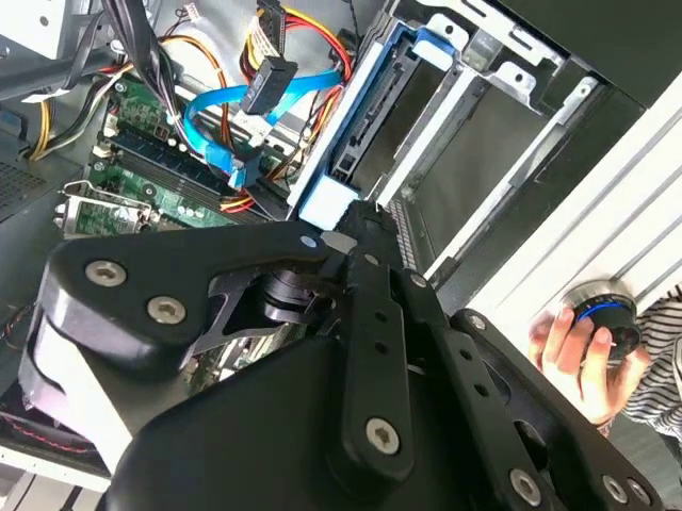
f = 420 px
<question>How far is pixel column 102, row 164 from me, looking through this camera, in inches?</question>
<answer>13.6 inches</answer>
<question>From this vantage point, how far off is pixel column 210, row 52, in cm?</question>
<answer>30.0 centimeters</answer>
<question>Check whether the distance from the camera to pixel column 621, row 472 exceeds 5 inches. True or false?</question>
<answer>false</answer>
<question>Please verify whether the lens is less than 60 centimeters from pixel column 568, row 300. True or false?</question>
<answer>true</answer>
